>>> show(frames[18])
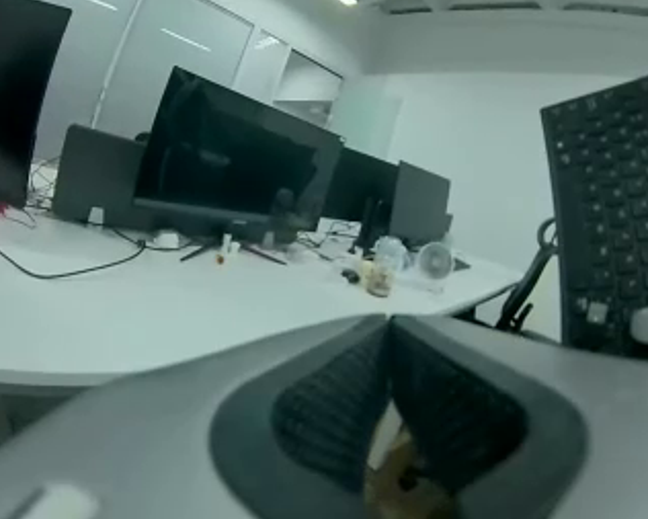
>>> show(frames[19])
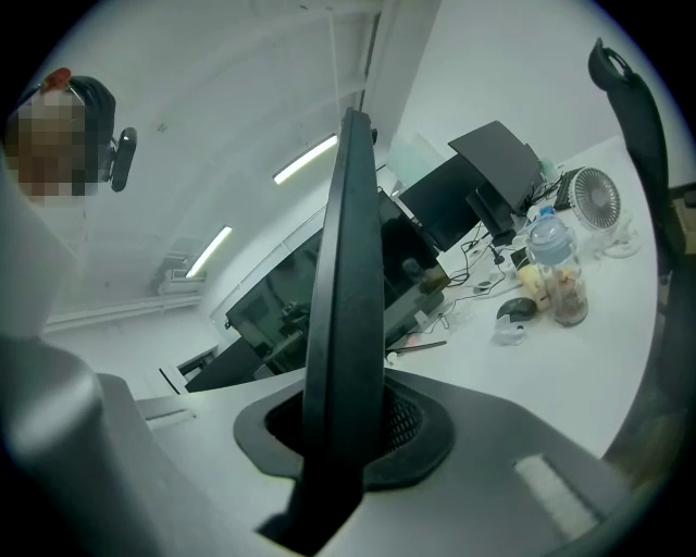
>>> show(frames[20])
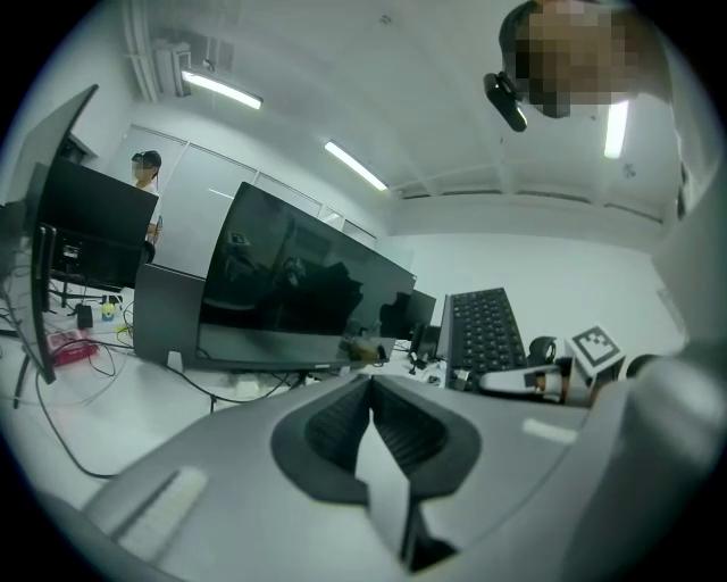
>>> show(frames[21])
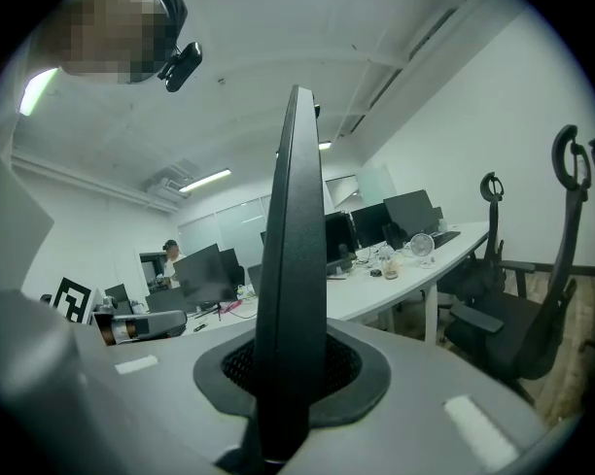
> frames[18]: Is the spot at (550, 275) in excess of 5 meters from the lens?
no
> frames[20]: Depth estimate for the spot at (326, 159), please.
approx. 2.74 meters
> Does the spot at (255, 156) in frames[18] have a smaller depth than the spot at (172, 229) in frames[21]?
yes
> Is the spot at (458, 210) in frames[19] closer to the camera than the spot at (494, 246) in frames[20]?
yes
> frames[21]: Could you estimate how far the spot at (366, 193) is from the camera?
approx. 3.61 meters
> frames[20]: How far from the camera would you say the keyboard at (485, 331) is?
approx. 0.27 meters
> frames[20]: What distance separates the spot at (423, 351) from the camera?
approx. 1.07 meters
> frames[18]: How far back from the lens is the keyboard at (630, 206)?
approx. 0.17 meters
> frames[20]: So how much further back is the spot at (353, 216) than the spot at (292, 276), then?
approx. 3.03 meters
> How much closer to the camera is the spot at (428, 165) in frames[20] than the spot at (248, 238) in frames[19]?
0.45 meters
